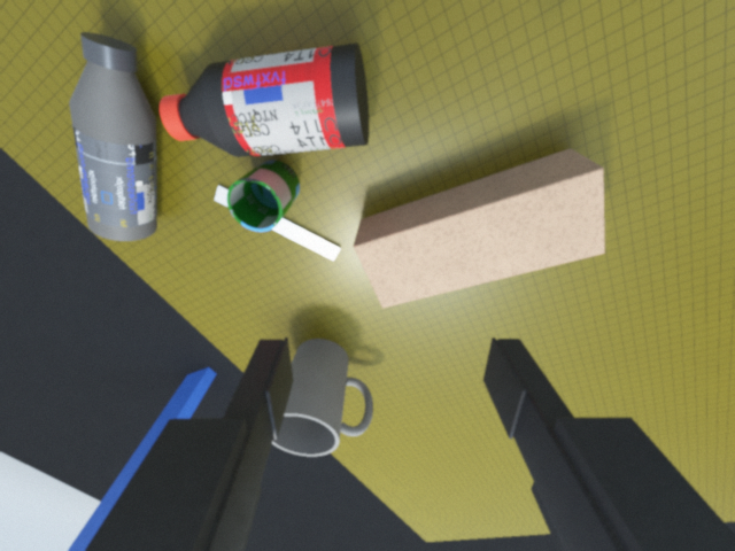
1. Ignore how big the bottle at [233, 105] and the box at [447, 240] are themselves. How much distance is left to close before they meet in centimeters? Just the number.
6.5
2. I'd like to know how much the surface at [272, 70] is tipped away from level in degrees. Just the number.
46
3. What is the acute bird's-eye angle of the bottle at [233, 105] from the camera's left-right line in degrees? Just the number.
6
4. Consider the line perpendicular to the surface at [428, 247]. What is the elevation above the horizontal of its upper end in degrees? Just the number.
90
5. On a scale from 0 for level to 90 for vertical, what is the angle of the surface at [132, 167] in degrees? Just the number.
56
